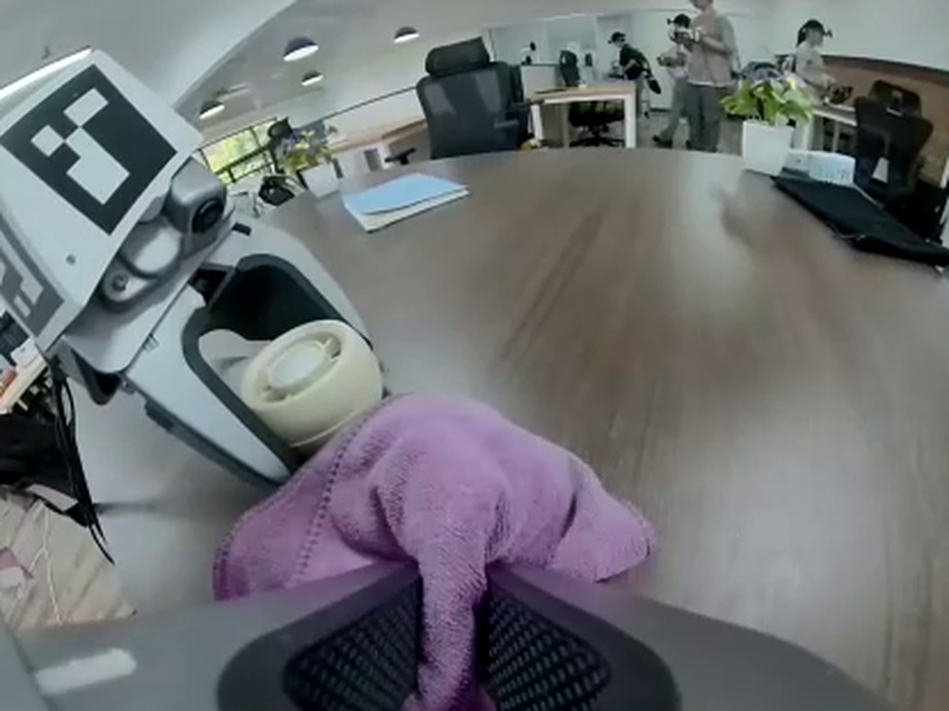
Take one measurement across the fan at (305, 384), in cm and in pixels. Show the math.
Real size ≈ 6.2 cm
Edge pixels: (261, 417), (366, 341)
Size in pixels = √((366 - 261)² + (417 - 341)²) = 130 px
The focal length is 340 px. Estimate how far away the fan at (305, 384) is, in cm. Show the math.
Depth = focal length × real size / size in pixels = 340 × 6.2 / 130 = 16.2 cm
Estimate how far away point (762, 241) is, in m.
0.232
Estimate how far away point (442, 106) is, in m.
1.526
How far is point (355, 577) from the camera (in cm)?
8.8
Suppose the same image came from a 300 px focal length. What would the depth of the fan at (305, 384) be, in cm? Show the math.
Depth = focal length × real size / size in pixels = 300 × 6.2 / 130 = 14.3 cm
